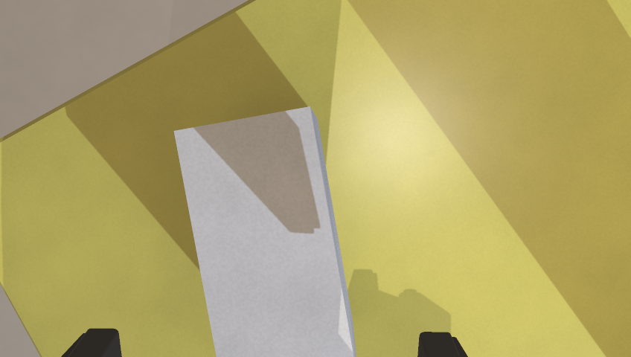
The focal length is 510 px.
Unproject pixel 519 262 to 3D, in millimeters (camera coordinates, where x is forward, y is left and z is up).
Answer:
(187, -75, -31)

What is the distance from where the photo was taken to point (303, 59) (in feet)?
0.61

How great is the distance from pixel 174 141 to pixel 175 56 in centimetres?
3.1

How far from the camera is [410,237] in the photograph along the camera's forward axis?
0.618 feet

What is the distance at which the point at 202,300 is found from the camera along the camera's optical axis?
0.633 feet

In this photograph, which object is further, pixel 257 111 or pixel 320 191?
pixel 257 111

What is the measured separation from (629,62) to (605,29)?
1.4 cm

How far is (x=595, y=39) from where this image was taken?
18.2cm

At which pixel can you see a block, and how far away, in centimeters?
(266,236), 13.5 centimeters

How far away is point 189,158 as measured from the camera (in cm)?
13.5

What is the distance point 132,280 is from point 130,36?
823mm

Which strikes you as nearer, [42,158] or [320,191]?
[320,191]

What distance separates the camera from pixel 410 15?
0.603ft

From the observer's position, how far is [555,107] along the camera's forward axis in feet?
0.60

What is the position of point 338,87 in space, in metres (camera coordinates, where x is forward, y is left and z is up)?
(0.186, -0.008, 0.033)

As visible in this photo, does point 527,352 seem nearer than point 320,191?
No

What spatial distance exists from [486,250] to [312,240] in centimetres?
8.3

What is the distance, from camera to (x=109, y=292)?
0.637 ft
